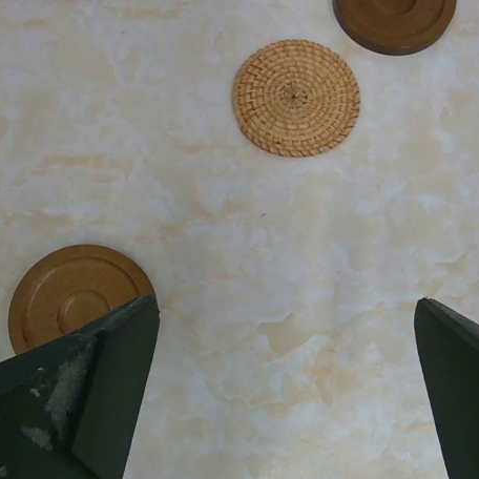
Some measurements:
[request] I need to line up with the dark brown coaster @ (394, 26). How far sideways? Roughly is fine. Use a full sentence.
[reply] In the left-right direction, the dark brown coaster @ (394, 26) is displaced from the claw by 4 inches to the right.
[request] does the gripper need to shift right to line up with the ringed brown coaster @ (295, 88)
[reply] Yes.
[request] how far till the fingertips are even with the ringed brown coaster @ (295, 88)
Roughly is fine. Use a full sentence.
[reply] The approach depth from the fingertips to the ringed brown coaster @ (295, 88) is about 11 inches.
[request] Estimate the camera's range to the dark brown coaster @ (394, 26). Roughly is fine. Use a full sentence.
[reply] The distance between the camera and the dark brown coaster @ (394, 26) comes out to 16 inches.
